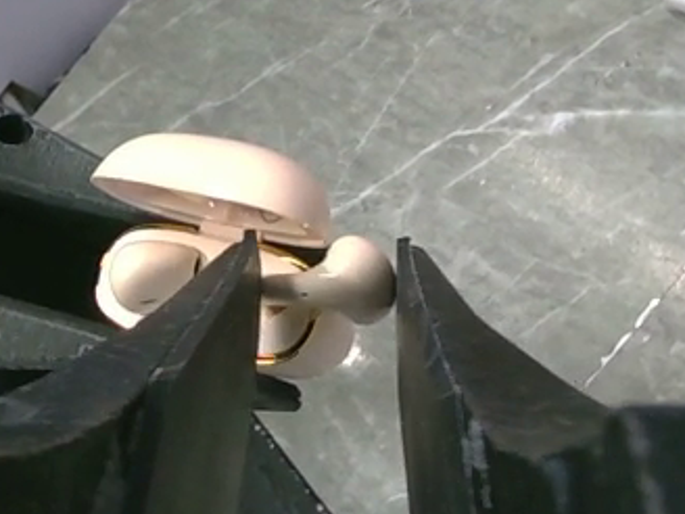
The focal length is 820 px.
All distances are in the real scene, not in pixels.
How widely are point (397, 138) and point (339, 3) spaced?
12.9 cm

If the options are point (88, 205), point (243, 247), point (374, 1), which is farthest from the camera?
point (374, 1)

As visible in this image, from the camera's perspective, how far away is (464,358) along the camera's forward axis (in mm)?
93

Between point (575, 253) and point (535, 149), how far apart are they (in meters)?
0.070

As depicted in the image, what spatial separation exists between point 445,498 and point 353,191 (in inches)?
18.77

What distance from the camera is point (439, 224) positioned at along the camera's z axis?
0.509 m

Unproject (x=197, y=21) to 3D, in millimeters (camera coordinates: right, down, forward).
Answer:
(-119, -192, 658)

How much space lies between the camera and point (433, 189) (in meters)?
0.517

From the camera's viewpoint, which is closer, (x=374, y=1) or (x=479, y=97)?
(x=479, y=97)

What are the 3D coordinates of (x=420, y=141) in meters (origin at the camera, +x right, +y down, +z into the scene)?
(0.051, -0.076, 0.530)

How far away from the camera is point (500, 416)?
0.075 metres

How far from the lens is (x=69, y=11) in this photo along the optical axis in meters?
0.714

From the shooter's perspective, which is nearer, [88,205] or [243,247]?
[243,247]

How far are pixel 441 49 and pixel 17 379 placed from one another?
416 mm

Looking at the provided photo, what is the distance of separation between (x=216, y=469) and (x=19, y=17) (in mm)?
674

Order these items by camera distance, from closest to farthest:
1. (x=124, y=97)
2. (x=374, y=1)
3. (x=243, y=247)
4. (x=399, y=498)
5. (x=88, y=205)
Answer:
(x=243, y=247), (x=88, y=205), (x=399, y=498), (x=374, y=1), (x=124, y=97)

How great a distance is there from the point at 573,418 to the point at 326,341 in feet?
0.303

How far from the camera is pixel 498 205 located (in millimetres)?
494

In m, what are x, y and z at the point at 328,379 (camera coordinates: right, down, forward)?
(-0.008, 0.074, 0.517)

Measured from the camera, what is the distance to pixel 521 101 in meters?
0.505

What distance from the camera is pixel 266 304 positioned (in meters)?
0.154

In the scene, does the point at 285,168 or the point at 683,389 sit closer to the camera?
the point at 285,168

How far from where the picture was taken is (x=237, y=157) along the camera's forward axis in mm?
152
